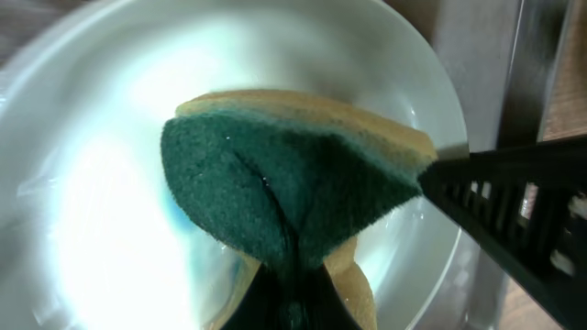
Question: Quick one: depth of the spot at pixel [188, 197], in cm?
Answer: Around 8.9 cm.

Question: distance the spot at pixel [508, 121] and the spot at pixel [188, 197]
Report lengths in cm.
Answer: Roughly 17.5 cm in a straight line.

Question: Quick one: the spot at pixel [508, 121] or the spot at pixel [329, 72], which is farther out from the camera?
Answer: It would be the spot at pixel [508, 121].

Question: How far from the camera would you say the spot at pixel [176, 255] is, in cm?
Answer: It's 10.8 cm away.

